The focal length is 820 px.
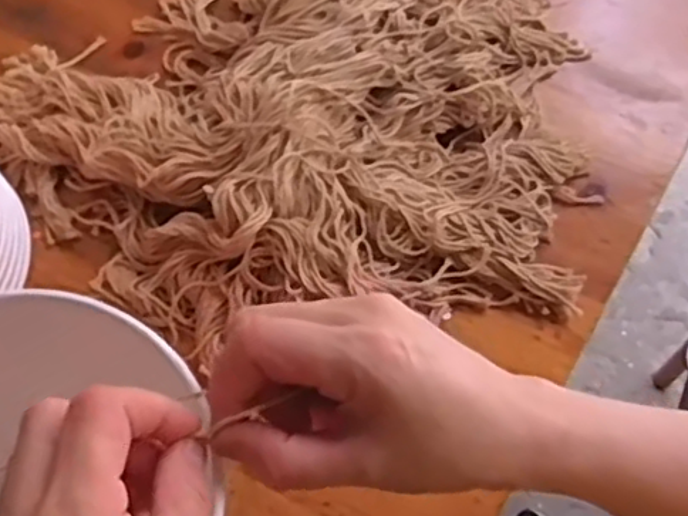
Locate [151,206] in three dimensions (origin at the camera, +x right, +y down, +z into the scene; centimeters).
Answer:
(-11.4, -3.0, 48.8)

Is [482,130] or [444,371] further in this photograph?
[482,130]

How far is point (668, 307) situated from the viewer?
120.2 cm

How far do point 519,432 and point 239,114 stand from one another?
259mm

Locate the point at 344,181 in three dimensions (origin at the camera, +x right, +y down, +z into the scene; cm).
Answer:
(0.0, -4.2, 45.9)

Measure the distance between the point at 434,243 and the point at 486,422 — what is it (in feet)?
0.586

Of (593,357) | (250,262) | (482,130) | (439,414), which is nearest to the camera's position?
(439,414)

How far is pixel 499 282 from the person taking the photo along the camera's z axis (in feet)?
1.521

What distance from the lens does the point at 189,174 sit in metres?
0.465

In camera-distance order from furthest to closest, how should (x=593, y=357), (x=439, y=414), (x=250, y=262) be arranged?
(x=593, y=357), (x=250, y=262), (x=439, y=414)

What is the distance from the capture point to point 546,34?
1.749ft

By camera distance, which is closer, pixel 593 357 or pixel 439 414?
pixel 439 414

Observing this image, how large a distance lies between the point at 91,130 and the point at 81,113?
16 millimetres

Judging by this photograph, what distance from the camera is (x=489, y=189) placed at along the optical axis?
480 mm

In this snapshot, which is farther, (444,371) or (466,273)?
(466,273)

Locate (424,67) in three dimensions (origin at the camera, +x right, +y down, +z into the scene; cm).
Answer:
(4.8, -11.3, 50.0)

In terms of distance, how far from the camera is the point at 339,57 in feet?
1.603

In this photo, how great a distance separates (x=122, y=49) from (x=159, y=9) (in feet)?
0.122

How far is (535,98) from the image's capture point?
520mm

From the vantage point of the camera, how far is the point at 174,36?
0.553 metres

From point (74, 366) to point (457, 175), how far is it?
23.9 centimetres

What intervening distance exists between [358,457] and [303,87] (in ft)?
0.800

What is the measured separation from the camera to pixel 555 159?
19.40 inches
